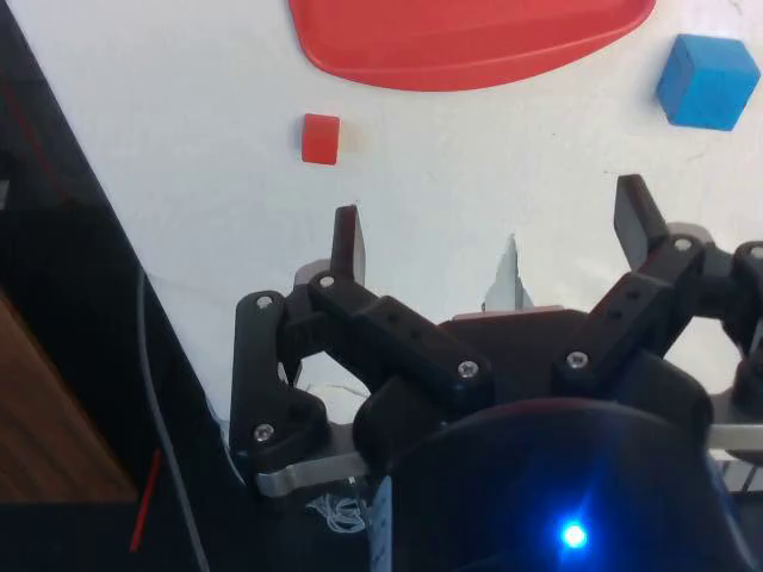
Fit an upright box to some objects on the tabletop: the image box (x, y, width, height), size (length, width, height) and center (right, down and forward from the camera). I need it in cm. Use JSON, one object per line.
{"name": "red block", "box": [302, 113, 38, 51], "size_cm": [2.9, 2.6, 3.0], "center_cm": [-4.9, -12.3, 60.4]}

